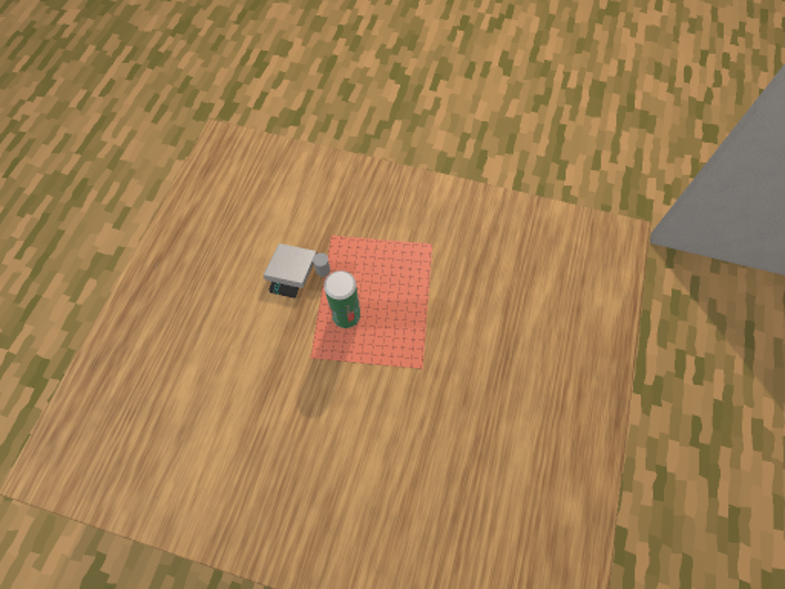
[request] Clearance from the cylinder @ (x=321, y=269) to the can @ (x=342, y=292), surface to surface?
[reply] 6.6 cm.
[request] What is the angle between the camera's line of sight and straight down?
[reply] 25 deg.
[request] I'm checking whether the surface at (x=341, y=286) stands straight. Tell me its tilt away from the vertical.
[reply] 89 deg.
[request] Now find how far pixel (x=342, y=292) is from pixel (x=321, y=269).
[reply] 15.1 cm.
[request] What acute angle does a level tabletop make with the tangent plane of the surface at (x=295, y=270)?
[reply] 13 deg.
